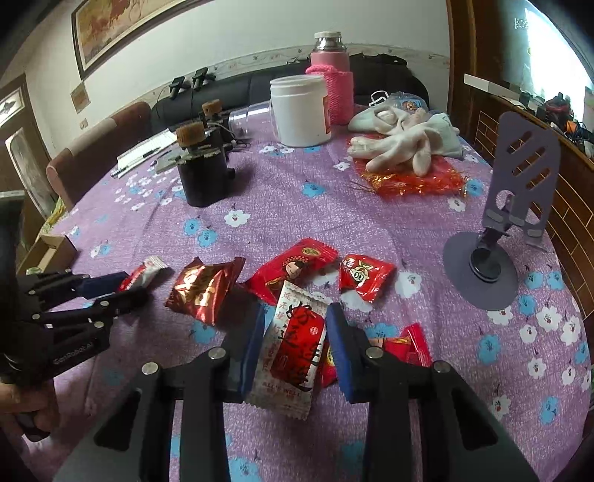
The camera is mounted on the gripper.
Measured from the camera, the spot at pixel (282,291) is 13 cm away.
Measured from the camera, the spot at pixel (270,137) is 36 cm away.
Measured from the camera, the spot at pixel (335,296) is 15 cm away.
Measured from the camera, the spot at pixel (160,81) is 117 cm away.
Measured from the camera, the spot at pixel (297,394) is 9 cm away.
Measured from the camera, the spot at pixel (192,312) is 14 cm away.
